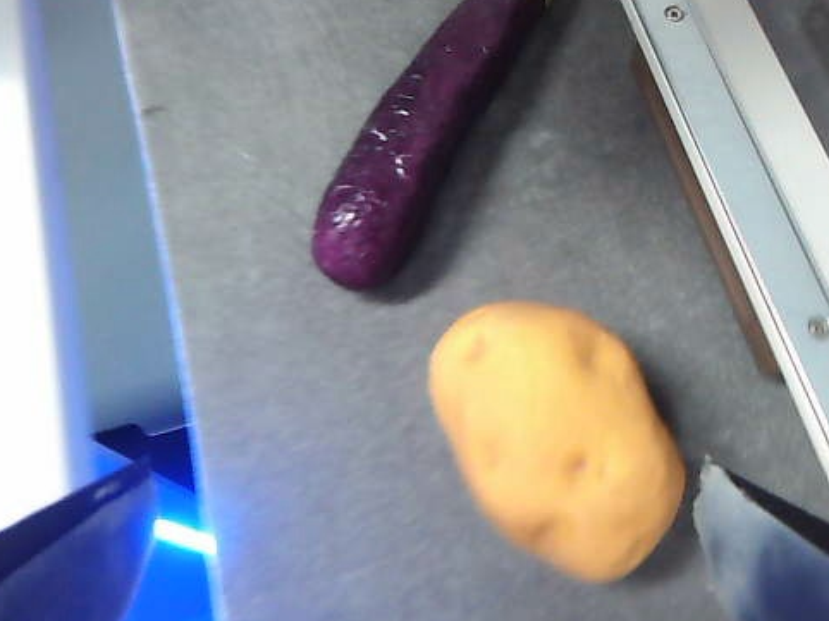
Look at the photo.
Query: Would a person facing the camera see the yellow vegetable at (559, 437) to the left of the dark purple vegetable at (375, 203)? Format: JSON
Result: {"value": "yes"}
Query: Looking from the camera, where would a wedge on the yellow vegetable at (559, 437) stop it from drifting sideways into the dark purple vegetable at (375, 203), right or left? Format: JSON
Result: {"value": "left"}
